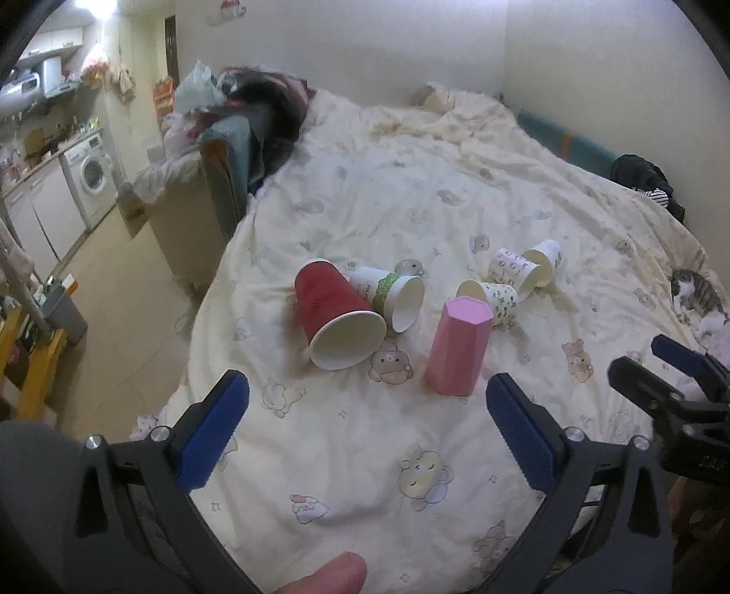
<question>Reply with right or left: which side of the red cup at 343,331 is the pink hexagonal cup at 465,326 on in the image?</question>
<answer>right</answer>
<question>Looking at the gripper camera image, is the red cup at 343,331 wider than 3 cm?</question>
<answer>yep</answer>
